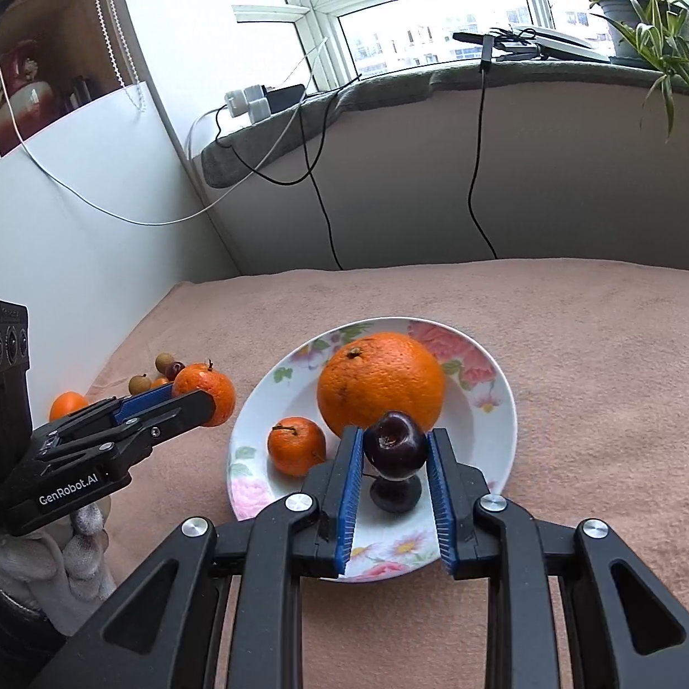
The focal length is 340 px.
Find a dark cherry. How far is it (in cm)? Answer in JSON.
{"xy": [395, 447], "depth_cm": 11.1}
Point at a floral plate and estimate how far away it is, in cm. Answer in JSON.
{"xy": [479, 420], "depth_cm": 18.5}
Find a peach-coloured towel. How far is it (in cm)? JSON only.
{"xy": [667, 420], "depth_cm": 16.1}
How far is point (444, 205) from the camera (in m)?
0.417
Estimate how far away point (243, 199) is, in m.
0.508
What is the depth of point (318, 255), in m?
0.547
